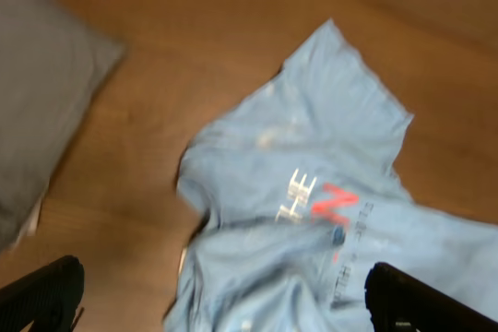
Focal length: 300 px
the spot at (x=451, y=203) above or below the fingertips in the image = Above.
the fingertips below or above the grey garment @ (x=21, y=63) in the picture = Below.
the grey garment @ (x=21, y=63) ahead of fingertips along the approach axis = 21.0 cm.
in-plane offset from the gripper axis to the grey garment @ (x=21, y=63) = 18.5 cm left, then 3.9 cm up.
